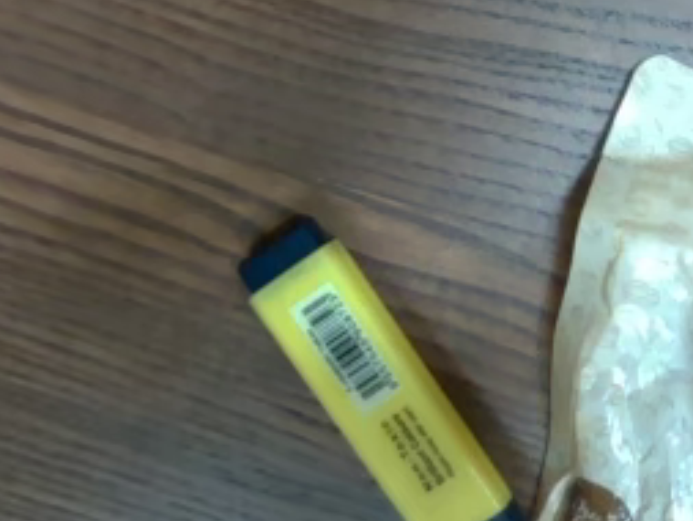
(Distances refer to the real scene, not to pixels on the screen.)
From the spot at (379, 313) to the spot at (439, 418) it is 1.1 inches.
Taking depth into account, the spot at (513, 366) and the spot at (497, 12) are 3.4 inches apart.
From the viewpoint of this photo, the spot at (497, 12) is 8.2 inches away.
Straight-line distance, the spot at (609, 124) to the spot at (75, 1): 5.0 inches.
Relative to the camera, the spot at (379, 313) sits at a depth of 8.1 inches.
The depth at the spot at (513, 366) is 8.7 inches.
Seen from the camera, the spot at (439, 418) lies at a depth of 8.0 inches.
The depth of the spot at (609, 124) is 8.2 inches.
